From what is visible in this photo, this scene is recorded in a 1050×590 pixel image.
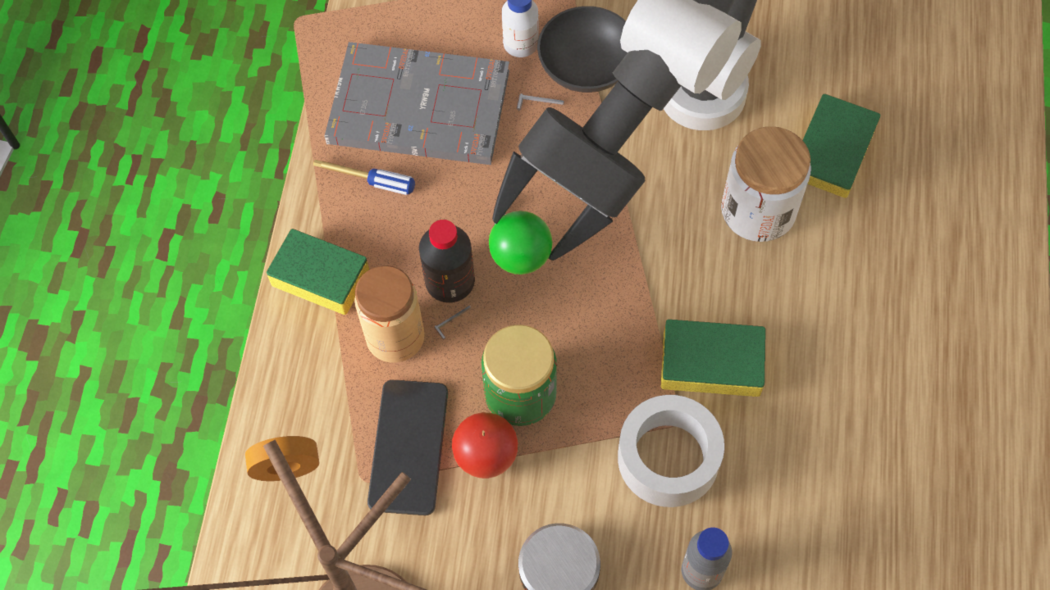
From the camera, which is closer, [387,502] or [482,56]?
[387,502]

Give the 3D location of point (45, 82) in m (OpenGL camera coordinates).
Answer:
(-0.956, 0.424, -2.769)

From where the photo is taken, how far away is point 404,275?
1.48 meters

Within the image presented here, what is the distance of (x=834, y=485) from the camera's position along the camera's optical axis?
1503mm

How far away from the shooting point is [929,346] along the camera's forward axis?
157.2 centimetres

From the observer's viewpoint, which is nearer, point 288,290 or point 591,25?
point 288,290

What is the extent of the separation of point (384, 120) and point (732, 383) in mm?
532

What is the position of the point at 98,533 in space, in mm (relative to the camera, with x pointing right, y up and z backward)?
(-728, -408, -2368)

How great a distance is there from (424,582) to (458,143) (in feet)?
1.73

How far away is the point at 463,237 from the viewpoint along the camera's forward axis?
153.3 cm

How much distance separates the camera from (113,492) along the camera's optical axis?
2400 millimetres

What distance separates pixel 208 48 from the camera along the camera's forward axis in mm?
2798

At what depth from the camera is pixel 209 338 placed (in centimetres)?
252.2

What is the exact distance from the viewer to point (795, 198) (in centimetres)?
155.1

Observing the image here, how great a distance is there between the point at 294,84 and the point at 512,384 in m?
1.48

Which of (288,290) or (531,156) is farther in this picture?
(288,290)

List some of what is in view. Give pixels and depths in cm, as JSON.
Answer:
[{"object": "can", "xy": [559, 560], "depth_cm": 143.7}, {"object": "screwdriver", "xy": [375, 177], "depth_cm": 165.1}]

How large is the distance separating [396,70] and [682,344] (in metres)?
0.50
